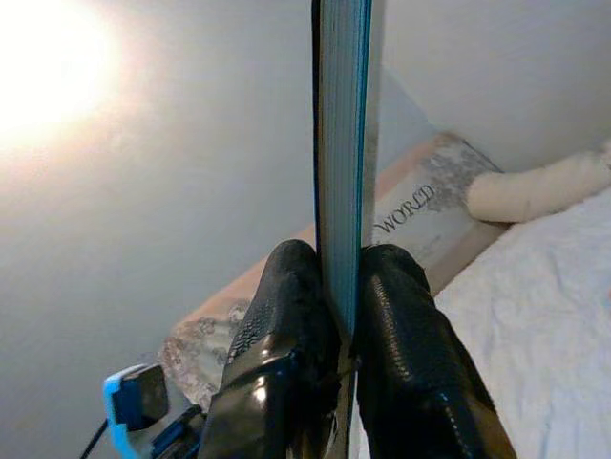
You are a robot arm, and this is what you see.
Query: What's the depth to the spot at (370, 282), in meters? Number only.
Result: 0.073
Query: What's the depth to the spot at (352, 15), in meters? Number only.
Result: 0.067
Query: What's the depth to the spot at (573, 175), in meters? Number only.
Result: 1.103
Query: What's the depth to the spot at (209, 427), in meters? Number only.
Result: 0.062
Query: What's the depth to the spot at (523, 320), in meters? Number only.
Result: 0.768
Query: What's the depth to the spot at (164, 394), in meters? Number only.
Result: 0.329
